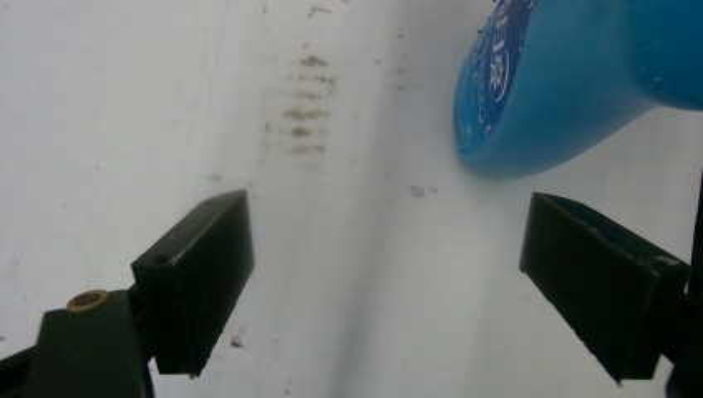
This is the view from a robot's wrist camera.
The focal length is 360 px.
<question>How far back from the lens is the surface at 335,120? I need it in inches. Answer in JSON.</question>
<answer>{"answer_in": 8.8}</answer>
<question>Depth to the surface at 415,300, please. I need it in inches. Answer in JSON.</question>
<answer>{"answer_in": 8.5}</answer>
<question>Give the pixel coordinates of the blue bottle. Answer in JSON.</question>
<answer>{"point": [562, 82]}</answer>
